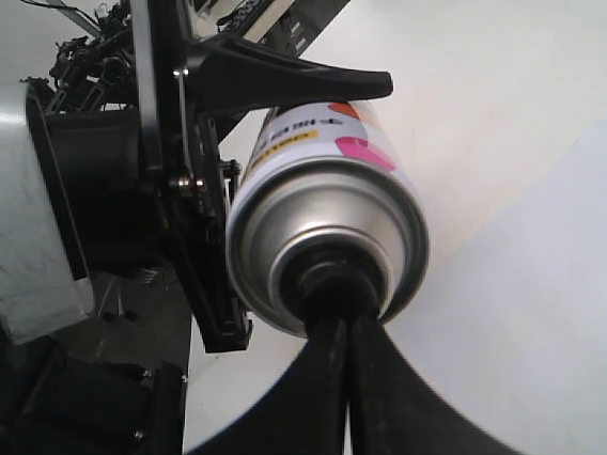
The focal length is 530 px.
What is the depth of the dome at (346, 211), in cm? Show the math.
Physical span ≈ 5.2 cm
Opposite edges: (227, 232), (417, 200)
Span in pixels = √((417 - 227)² + (232 - 200)²) = 193 px
Distance = focal length × physical span / span in pixels = 530 × 5.2 / 193 = 14.3 cm
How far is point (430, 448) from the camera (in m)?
0.065
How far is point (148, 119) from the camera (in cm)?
17.7
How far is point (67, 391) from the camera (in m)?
0.459
